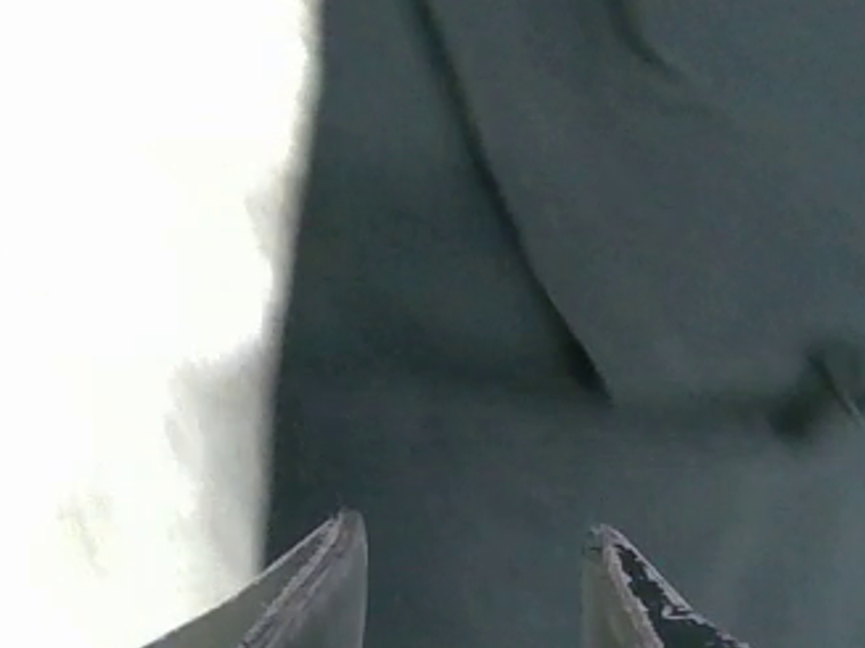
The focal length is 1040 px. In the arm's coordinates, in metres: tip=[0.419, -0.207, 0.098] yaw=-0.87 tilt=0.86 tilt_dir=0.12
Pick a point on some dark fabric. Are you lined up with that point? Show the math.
Dark fabric: pixel (707, 72)
Spot straight below the gripper: (282, 447)
Gap right in the picture ≈ 0.107 m
Gap up in the picture ≈ 0.081 m
Picture right, in the arm's axes = (cos(yaw), sin(yaw)) = (cos(-0.87), sin(-0.87)) = (0.645, -0.764)
Picture up, in the arm's axes = (-sin(yaw), cos(yaw)) = (0.764, 0.645)
Move = gap right × picture right + gap up × picture up = 0.107 × (0.645, -0.764) + 0.081 × (0.764, 0.645) = (0.131, -0.030) m
New position = tip + move = (0.419, -0.207) + (0.131, -0.030) = (0.550, -0.237) m
Distance to move = √(0.131² + (-0.030)²) = 0.134 m
Lined up (within 0.02 m)? 0.134 ≥ 0.02, so no
